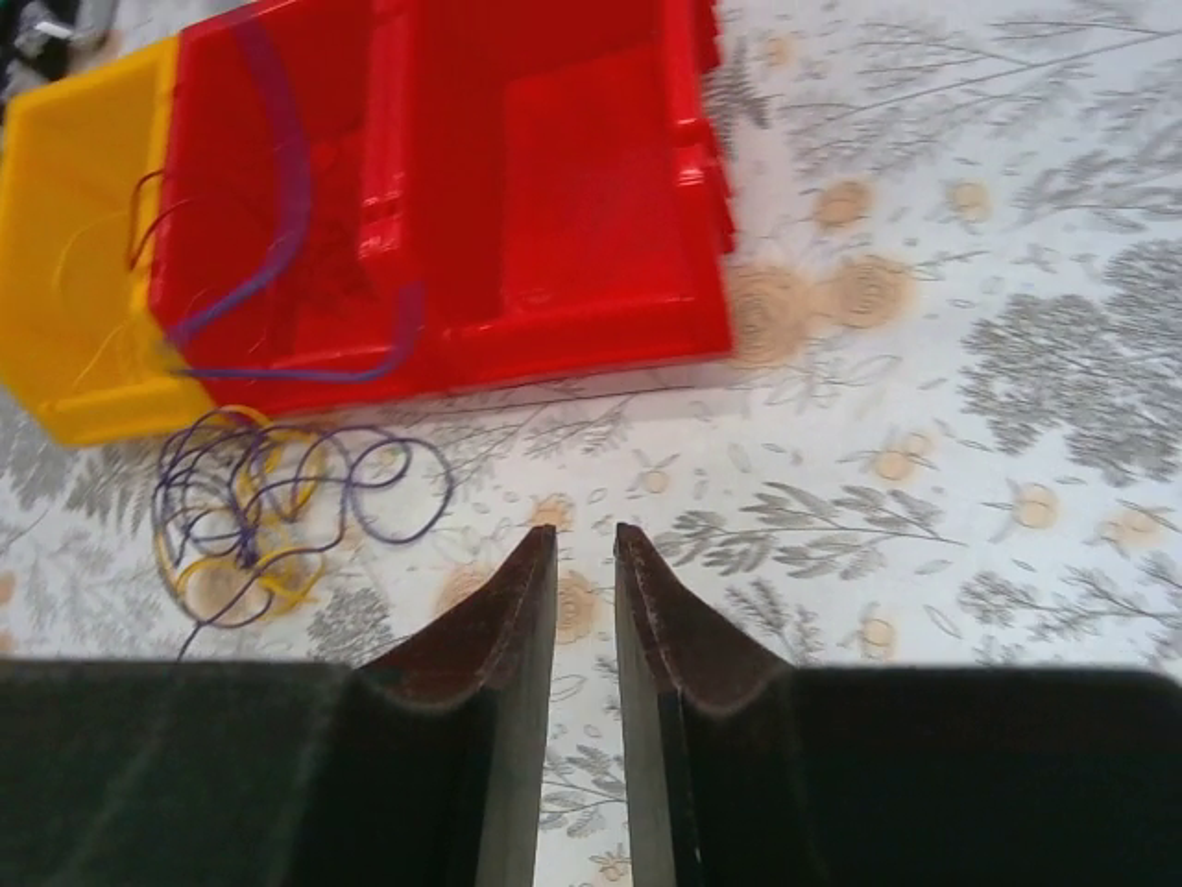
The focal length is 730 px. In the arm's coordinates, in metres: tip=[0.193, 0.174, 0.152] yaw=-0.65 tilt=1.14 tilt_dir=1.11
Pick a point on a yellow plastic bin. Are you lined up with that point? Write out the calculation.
Yellow plastic bin: pixel (87, 364)
Spot straight below the gripper: (729, 579)
Offset right in the image ≈ -0.338 m
Offset up in the image ≈ 0.120 m
Image right, in the arm's axes = (cos(yaw), sin(yaw)) = (cos(-0.65), sin(-0.65)) = (0.796, -0.605)
Image up, in the arm's axes = (-sin(yaw), cos(yaw)) = (0.605, 0.796)
Move = offset right · image right + offset up · image up = -0.338 · (0.796, -0.605) + 0.120 · (0.605, 0.796) = (-0.196, 0.300) m
Target = tip + move = (0.193, 0.174) + (-0.196, 0.300) = (-0.003, 0.474) m
Distance to move = √((-0.196)² + 0.300²) = 0.358 m
Lined up (within 0.02 m)? 0.358 ≥ 0.02, so no
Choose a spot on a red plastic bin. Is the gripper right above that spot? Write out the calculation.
Red plastic bin: pixel (514, 152)
Spot straight below the gripper: (729, 579)
Offset right in the image ≈ -0.093 m
Offset up in the image ≈ 0.203 m
Image right, in the arm's axes = (cos(yaw), sin(yaw)) = (cos(-0.65), sin(-0.65)) = (0.796, -0.605)
Image up, in the arm's axes = (-sin(yaw), cos(yaw)) = (0.605, 0.796)
Move = offset right · image right + offset up · image up = -0.093 · (0.796, -0.605) + 0.203 · (0.605, 0.796) = (0.049, 0.218) m
Target = tip + move = (0.193, 0.174) + (0.049, 0.218) = (0.242, 0.392) m
Distance to move = √(0.049² + 0.218²) = 0.223 m
Lined up (within 0.02 m)? 0.223 ≥ 0.02, so no
